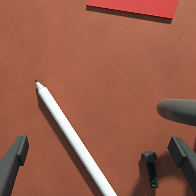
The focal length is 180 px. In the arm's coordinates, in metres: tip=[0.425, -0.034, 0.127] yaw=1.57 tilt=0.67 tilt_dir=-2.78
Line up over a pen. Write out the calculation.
Pen: pixel (75, 141)
Going straight down, the gripper lands at: (107, 130)
Offset right in the image ≈ -0.025 m
Offset up in the image ≈ -0.009 m
Image right, in the arm's axes = (cos(yaw), sin(yaw)) = (cos(1.57), sin(1.57)) = (0.001, 1.000)
Image up, in the arm's axes = (-sin(yaw), cos(yaw)) = (-1.000, 0.001)
Move = offset right × image right + offset up × image up = -0.025 × (0.001, 1.000) + (-0.009) × (-1.000, 0.001) = (0.009, -0.025) m
Target = tip + move = (0.425, -0.034) + (0.009, -0.025) = (0.434, -0.059) m
Distance to move = √(0.009² + (-0.025)²) = 0.027 m
Lined up before moving (within 0.02 m)? 0.027 ≥ 0.02, so no
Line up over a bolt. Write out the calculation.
Bolt: pixel (151, 167)
Going straight down, the gripper lands at: (107, 130)
Offset right in the image ≈ 0.033 m
Offset up in the image ≈ -0.025 m
Image right, in the arm's axes = (cos(yaw), sin(yaw)) = (cos(1.57), sin(1.57)) = (0.001, 1.000)
Image up, in the arm's axes = (-sin(yaw), cos(yaw)) = (-1.000, 0.001)
Move = offset right × image right + offset up × image up = 0.033 × (0.001, 1.000) + (-0.025) × (-1.000, 0.001) = (0.025, 0.033) m
Target = tip + move = (0.425, -0.034) + (0.025, 0.033) = (0.450, -0.001) m
Distance to move = √(0.025² + 0.033²) = 0.041 m
Lined up before moving (within 0.02 m)? 0.041 ≥ 0.02, so no
